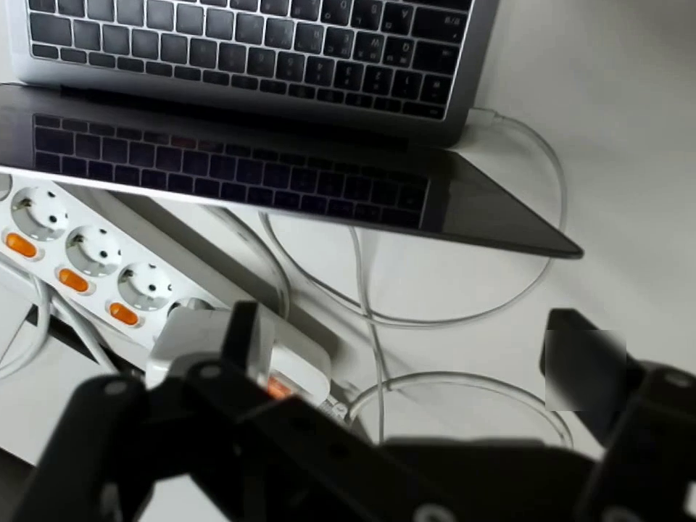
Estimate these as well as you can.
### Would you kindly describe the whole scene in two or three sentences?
A silver laptop with black keys lies open on a white surface, and its dark screen reflects the keyboard. Below it are a white power strip with orange switches, a white plug-in adapter and several loose white cables. Black parts of a gripper cover much of the bottom of the view.

### Find the distance between the point at (251, 43) and the camera. Give it in meters. A rough figure will do.
0.34 m.

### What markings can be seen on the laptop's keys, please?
Small pale letters and symbols

### Report the depth value at the spot at (72, 222). Give it in meters. A rough figure will do.
0.35 m.

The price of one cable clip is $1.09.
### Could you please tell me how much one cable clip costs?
One cable clip costs $1.09.

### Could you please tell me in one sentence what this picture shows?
An open laptop sits on a white surface beside cables and sockets, with black gripper parts in the foreground.

### What's the z-distance of the white power strip at (128, 246) from the camera, in meters? A rough figure will do.
0.36 m.

### Relative to the camera, is the spot at (402, 415) nearer than the spot at (539, 116)?
No.

